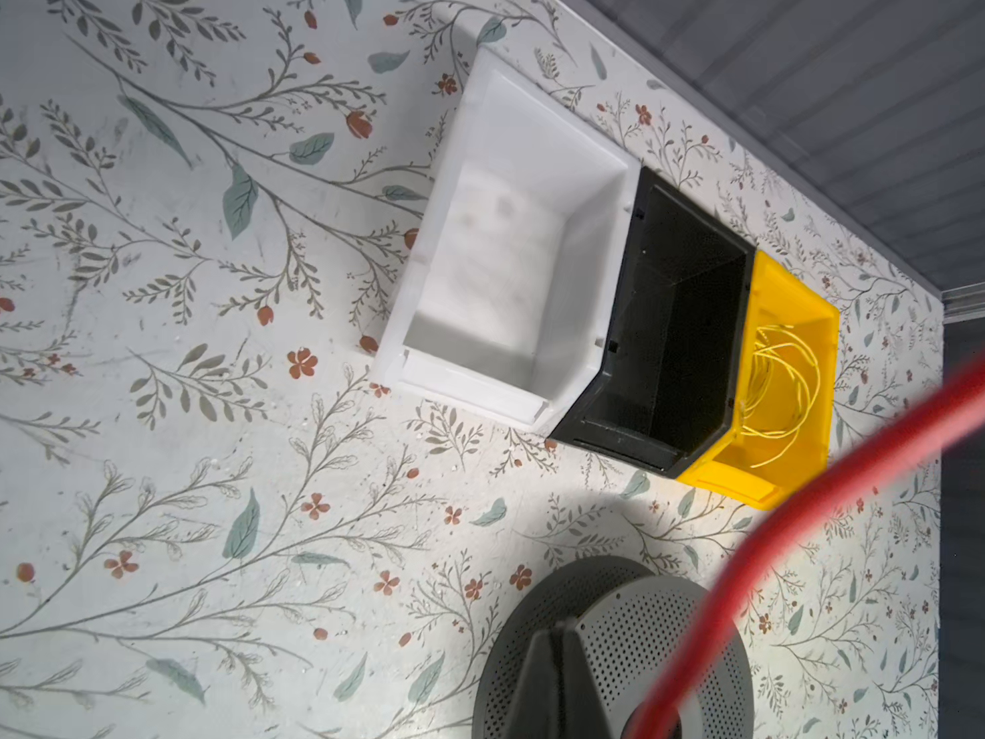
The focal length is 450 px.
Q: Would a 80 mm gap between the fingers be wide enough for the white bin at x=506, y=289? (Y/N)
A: N
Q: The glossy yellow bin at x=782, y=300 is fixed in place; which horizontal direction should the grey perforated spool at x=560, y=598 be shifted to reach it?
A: right
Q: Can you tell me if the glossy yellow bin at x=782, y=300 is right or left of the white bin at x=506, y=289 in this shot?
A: right
